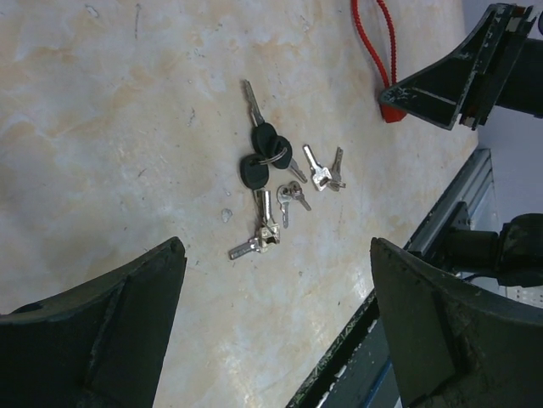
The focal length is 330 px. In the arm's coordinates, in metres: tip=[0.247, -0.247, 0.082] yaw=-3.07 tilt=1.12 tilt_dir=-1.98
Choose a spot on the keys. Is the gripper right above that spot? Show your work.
Keys: at (254, 172)
Going straight down, the gripper lands at: (196, 241)
Offset right in the picture ≈ 0.040 m
Offset up in the picture ≈ 0.045 m
Picture right, in the arm's axes = (cos(yaw), sin(yaw)) = (cos(-3.07), sin(-3.07)) = (-0.997, -0.072)
Picture up, in the arm's axes = (-sin(yaw), cos(yaw)) = (0.072, -0.997)
Move = offset right * picture right + offset up * picture up = 0.040 * (-0.997, -0.072) + 0.045 * (0.072, -0.997) = (-0.037, -0.048) m
Goal = tip + move = (0.247, -0.247) + (-0.037, -0.048) = (0.210, -0.295) m
Distance to move = sqrt((-0.037)^2 + (-0.048)^2) = 0.061 m
Lined up (within 0.02 m)? 0.061 >= 0.02, so no
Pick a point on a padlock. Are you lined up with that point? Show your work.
Padlock: at (391, 112)
Going straight down, the gripper lands at: (196, 241)
Offset right in the picture ≈ 0.228 m
Offset up in the picture ≈ 0.130 m
Picture right, in the arm's axes = (cos(yaw), sin(yaw)) = (cos(-3.07), sin(-3.07)) = (-0.997, -0.072)
Picture up, in the arm's axes = (-sin(yaw), cos(yaw)) = (0.072, -0.997)
Move = offset right * picture right + offset up * picture up = 0.228 * (-0.997, -0.072) + 0.130 * (0.072, -0.997) = (-0.218, -0.146) m
Goal = tip + move = (0.247, -0.247) + (-0.218, -0.146) = (0.029, -0.393) m
Distance to move = sqrt((-0.218)^2 + (-0.146)^2) = 0.262 m
Lined up (within 0.02 m)? 0.262 >= 0.02, so no
